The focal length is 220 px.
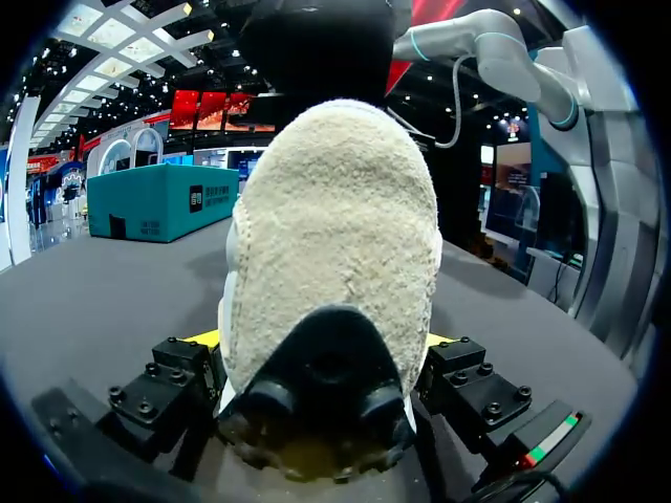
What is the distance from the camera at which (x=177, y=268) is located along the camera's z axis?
23.1 centimetres

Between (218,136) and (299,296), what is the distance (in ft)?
18.850

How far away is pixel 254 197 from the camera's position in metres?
0.063

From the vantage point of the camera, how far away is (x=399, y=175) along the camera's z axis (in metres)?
0.062

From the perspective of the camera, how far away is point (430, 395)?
6.9 centimetres

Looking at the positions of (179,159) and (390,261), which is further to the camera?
(179,159)

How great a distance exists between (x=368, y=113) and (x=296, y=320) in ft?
0.221

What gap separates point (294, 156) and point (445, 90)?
5020 mm

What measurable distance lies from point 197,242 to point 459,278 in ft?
1.403

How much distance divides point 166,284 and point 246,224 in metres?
0.201

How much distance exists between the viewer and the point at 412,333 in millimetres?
58

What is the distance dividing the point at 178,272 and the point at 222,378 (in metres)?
0.192

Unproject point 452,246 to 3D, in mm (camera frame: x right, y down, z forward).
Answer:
(302, -6, 476)

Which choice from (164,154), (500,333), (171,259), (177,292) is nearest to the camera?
(500,333)

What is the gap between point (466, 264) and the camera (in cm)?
34.5

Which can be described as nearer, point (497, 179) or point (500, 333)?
point (500, 333)

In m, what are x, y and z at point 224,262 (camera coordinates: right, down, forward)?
(-0.134, 0.017, 0.269)

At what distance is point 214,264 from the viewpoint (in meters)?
0.260

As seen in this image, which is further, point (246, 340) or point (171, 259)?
point (171, 259)

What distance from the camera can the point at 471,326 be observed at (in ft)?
0.534

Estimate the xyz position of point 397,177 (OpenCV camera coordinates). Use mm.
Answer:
(21, -21, 62)

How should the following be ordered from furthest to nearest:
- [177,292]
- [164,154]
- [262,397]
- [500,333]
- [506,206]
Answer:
[164,154]
[506,206]
[177,292]
[500,333]
[262,397]

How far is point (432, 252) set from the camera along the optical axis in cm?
6.3
